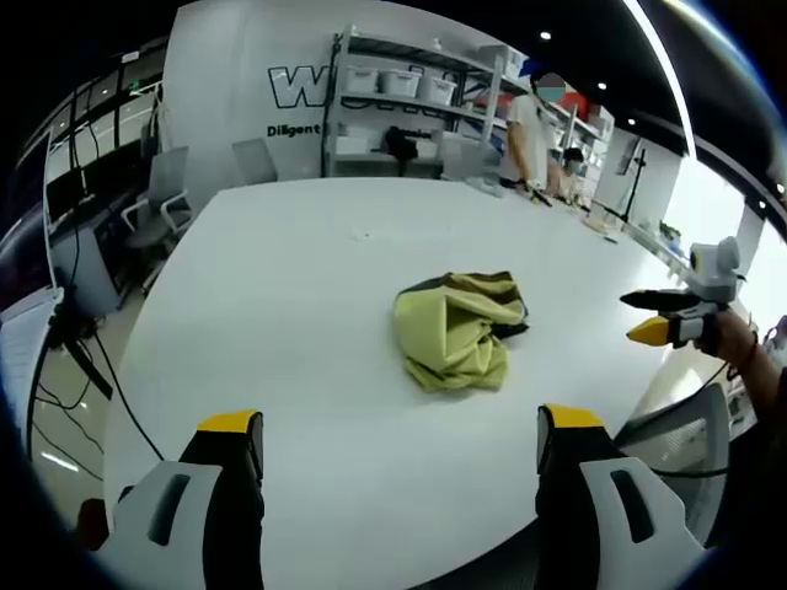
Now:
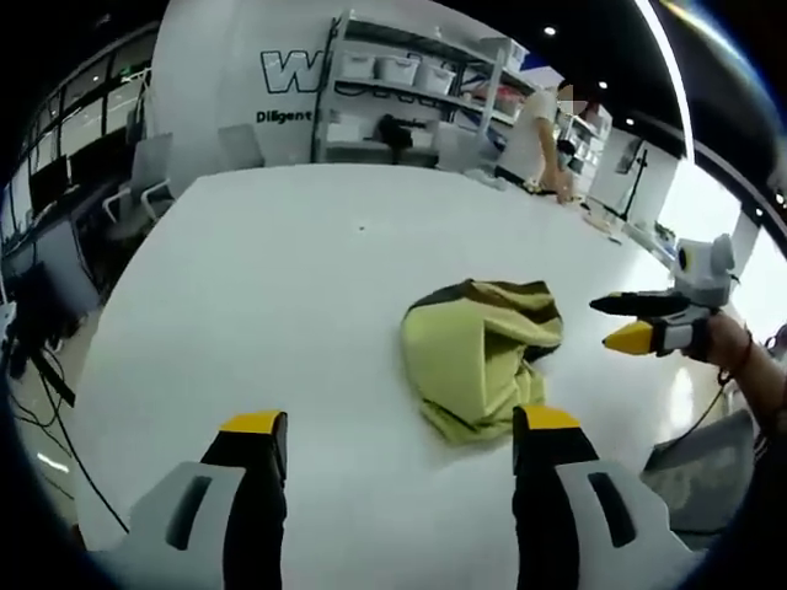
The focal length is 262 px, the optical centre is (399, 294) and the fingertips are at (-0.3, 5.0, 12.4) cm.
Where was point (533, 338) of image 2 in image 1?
[492, 313]
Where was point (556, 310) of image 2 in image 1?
[518, 293]
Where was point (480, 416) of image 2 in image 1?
[443, 365]
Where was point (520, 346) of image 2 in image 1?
[483, 319]
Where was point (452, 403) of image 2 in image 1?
[426, 359]
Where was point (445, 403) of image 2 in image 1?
[421, 359]
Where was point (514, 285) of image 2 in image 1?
[485, 276]
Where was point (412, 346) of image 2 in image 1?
[398, 319]
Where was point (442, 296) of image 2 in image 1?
[426, 285]
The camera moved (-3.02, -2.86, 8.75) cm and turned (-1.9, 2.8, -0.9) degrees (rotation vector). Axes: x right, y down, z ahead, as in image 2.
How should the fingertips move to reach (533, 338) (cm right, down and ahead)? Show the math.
In image 1: (492, 313)
Lens distortion: too large to triangulate
Estimated depth ≈ 22.9 cm
Right of the camera ≈ 13.0 cm
Down from the camera ≈ 4.3 cm
From the fingertips = (right, down, depth) - fingertips = (13.0, 4.3, 22.9) - (-0.3, 5.0, 12.4) = (13.3, -0.7, 10.5) cm
Is that point where the fingertips would close? no
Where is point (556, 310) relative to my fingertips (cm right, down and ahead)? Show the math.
In image 1: (518, 293)
Lens distortion: too large to triangulate
Estimated depth ≈ 26.4 cm
Right of the camera ≈ 18.2 cm
Down from the camera ≈ 1.8 cm
From the fingertips = (right, down, depth) - fingertips = (18.2, 1.8, 26.4) - (-0.3, 5.0, 12.4) = (18.5, -3.2, 14.0) cm
Is that point where the fingertips would close? no
